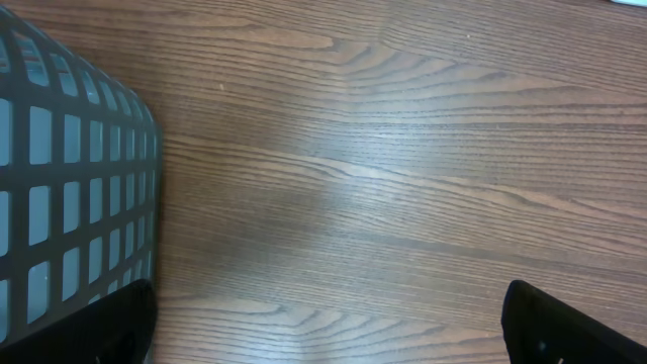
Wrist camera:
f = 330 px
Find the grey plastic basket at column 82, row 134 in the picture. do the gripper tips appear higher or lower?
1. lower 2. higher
1. lower

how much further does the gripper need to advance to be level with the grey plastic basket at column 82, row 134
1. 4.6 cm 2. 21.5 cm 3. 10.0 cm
3. 10.0 cm

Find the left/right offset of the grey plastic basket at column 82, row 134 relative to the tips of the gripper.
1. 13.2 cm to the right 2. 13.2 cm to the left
2. 13.2 cm to the left

